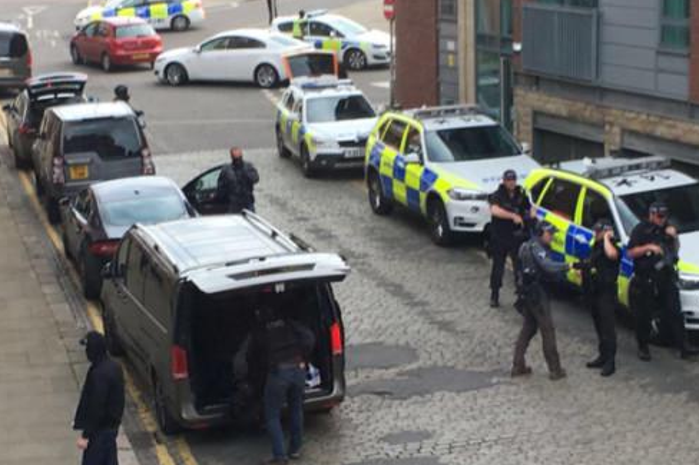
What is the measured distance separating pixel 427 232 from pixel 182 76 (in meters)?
19.4

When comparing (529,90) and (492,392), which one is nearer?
(492,392)

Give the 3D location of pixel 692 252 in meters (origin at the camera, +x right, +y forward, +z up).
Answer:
(3.73, 17.42, -0.22)

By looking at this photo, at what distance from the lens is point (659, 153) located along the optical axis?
2365 centimetres

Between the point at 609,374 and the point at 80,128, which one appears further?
the point at 80,128

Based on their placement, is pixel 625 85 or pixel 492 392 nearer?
pixel 492 392

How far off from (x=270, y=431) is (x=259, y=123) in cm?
2253

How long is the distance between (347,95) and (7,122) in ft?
24.4

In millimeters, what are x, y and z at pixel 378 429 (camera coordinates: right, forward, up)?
(271, 14690, -1824)

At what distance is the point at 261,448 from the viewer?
563 inches

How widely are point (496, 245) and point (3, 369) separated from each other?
6.08 m

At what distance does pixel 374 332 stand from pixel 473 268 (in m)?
3.75

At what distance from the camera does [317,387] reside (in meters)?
14.5

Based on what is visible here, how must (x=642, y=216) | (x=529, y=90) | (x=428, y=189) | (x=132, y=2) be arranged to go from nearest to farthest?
(x=642, y=216)
(x=428, y=189)
(x=529, y=90)
(x=132, y=2)

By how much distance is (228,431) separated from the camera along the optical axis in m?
14.9

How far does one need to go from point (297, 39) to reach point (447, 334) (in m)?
26.3

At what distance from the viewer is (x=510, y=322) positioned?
18.7 m

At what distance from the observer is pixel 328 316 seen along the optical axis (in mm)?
14308

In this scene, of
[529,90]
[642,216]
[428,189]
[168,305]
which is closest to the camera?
[168,305]

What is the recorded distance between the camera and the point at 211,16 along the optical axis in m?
58.6

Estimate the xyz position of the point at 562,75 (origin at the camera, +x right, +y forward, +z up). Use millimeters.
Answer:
(3474, 26182, 2573)

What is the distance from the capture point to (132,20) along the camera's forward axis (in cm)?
4568

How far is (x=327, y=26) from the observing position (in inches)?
1755
